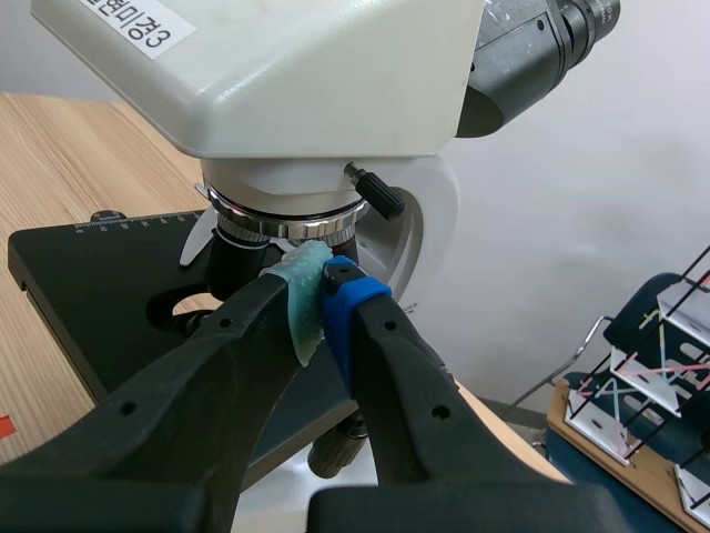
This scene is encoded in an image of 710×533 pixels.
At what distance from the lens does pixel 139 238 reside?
0.672ft

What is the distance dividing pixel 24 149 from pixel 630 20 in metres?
1.190

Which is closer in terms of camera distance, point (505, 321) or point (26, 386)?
point (26, 386)

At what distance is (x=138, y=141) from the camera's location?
0.677 meters

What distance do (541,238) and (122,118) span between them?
1085 millimetres

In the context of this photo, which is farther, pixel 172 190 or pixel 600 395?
pixel 600 395

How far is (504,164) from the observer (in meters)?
1.175

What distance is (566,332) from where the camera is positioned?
1.376 m

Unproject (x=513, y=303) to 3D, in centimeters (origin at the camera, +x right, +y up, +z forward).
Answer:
(47.9, -12.6, 137.7)

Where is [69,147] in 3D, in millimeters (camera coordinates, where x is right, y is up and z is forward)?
(-401, 160, 587)

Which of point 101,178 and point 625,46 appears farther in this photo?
point 625,46

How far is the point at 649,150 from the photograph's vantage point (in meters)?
1.096

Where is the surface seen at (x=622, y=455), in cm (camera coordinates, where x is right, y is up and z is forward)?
(60.9, -44.8, 100.1)

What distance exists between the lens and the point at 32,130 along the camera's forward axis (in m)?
0.583

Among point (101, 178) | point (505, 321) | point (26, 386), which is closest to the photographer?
point (26, 386)

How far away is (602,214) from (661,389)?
0.474m

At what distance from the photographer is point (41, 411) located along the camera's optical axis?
30.4 cm

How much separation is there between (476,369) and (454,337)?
14.7cm

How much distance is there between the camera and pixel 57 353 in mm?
343

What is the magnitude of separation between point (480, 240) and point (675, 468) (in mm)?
746

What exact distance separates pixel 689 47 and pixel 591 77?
8.03 inches

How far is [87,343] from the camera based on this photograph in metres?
0.153

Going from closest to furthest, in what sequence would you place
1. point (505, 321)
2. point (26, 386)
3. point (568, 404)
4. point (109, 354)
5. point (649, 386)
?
point (109, 354), point (26, 386), point (649, 386), point (568, 404), point (505, 321)
